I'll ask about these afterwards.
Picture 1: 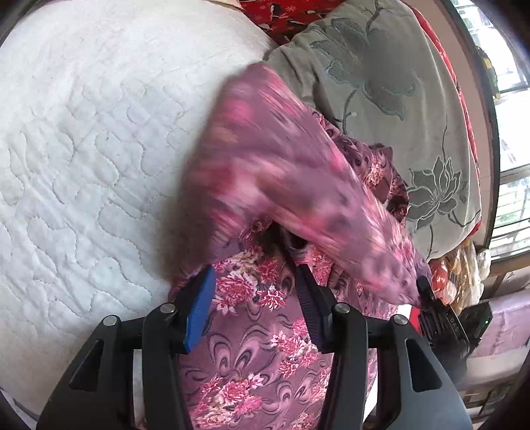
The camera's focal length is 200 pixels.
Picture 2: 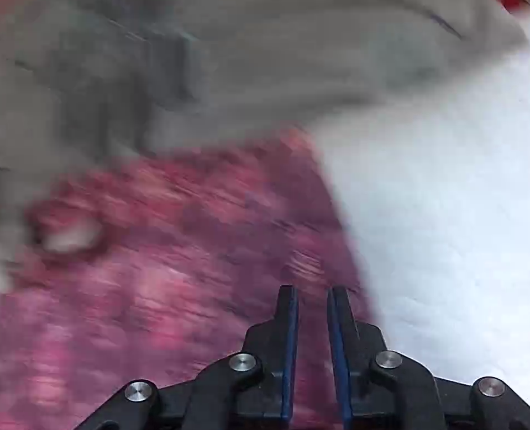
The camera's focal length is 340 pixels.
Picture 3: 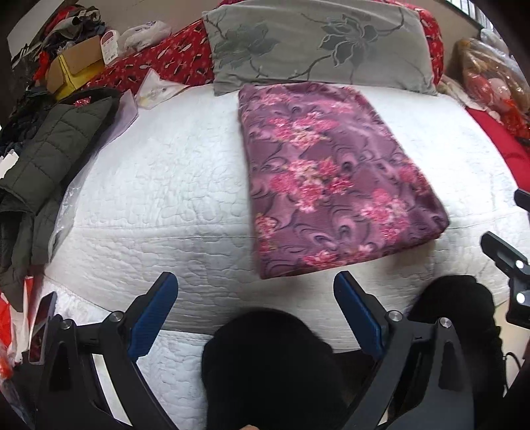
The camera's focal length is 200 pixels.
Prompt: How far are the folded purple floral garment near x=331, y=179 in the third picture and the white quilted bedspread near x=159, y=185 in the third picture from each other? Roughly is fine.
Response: They're about 17 cm apart.

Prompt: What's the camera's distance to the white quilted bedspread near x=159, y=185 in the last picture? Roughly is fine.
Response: It's 20 cm away.

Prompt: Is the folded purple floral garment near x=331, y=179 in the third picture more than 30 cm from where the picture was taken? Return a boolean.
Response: false

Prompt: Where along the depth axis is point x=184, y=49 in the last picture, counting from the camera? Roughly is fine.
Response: It's 34 cm away.

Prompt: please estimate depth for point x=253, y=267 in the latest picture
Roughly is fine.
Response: I'd say 15 cm.

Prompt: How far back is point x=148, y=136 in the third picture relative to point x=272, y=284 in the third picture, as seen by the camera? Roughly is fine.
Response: It's 12 cm farther away.

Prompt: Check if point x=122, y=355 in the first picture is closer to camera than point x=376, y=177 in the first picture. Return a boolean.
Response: true

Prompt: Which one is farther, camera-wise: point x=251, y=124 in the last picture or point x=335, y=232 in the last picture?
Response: It's point x=251, y=124 in the last picture.

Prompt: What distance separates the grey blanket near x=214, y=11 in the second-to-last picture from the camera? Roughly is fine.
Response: Approximately 20 cm.

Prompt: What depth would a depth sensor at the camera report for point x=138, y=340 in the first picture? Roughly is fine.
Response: 6 cm or so.

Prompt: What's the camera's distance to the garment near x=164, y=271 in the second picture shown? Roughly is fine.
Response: I'd say 21 cm.

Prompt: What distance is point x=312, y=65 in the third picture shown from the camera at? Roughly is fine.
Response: Close to 29 cm.

